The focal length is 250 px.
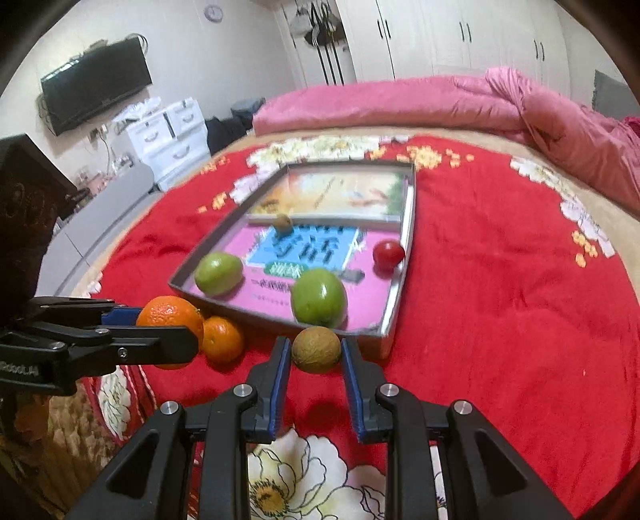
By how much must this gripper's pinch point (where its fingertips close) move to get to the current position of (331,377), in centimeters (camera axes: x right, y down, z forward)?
(0.9, 3.5, 4.1)

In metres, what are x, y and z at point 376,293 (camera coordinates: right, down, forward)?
(0.051, 0.011, 0.208)

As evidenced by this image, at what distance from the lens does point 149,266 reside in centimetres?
33.4

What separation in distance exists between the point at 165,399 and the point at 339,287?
7.58 inches

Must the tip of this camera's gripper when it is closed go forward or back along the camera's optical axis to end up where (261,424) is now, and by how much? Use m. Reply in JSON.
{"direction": "back", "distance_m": 0.063}

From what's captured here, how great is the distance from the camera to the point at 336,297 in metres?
0.172

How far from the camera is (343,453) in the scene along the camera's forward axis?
0.128 metres

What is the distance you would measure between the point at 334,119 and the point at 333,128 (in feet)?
0.106

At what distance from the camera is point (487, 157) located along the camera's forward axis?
0.327m

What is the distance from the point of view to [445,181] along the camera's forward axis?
0.305m

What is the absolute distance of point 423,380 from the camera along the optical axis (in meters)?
0.147

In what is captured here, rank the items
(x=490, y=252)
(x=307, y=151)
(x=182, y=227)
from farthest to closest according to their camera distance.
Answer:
1. (x=307, y=151)
2. (x=182, y=227)
3. (x=490, y=252)

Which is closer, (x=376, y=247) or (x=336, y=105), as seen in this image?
(x=376, y=247)

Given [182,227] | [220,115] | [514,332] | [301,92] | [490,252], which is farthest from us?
[220,115]

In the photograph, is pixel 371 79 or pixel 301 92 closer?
pixel 301 92

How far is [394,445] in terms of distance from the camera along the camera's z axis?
54 mm

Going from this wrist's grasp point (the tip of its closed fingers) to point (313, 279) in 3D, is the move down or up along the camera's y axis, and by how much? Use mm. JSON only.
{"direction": "up", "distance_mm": 37}

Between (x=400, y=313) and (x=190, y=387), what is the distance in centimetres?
19.5

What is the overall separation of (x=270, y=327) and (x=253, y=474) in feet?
0.380

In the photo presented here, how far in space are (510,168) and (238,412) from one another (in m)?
0.480

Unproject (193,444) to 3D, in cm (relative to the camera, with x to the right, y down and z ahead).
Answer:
(-4.3, 5.6, 6.2)

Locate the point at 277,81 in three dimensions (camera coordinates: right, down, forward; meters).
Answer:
(-0.495, -2.452, 2.274)

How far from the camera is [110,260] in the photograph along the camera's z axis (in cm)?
35.3

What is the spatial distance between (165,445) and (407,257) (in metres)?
0.193

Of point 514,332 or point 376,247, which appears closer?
point 514,332

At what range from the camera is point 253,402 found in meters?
0.073

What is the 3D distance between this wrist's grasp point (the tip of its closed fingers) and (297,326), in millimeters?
38
